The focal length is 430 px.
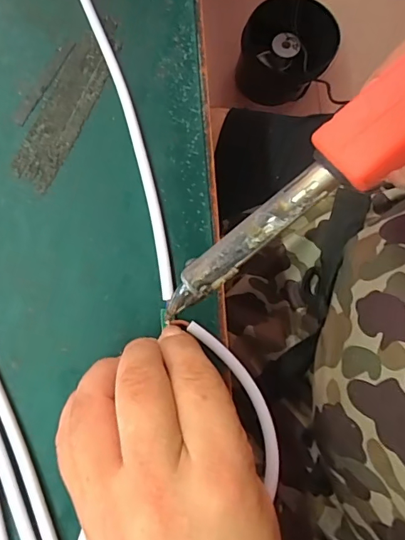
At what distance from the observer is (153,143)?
0.247 metres

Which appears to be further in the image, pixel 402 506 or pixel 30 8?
pixel 402 506

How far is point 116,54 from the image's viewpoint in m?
0.247

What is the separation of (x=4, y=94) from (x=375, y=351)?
27.4cm

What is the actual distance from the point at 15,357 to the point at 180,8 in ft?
0.769

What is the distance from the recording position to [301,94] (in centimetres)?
102.1

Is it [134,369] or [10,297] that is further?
[10,297]

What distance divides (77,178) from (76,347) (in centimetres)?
9.5

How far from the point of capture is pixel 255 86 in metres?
1.011

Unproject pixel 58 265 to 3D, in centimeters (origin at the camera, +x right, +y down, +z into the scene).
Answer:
(-8.1, -0.3, 23.4)

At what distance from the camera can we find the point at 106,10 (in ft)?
0.818

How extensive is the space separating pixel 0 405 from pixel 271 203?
0.558 ft

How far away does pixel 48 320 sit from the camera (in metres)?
0.232

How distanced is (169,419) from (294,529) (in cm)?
26.4

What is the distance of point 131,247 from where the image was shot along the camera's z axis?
23.9 centimetres

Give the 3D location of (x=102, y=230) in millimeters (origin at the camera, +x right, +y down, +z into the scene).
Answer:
(-58, -24, 238)

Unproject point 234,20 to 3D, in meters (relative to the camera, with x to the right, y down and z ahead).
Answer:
(0.100, -0.766, 1.241)

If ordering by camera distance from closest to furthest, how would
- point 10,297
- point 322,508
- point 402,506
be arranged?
point 10,297 < point 402,506 < point 322,508

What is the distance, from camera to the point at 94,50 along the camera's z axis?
0.246m

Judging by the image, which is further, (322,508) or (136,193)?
(322,508)

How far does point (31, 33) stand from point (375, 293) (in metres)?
0.275

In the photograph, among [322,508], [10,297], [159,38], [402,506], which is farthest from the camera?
[322,508]

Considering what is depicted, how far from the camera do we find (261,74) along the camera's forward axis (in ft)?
3.211
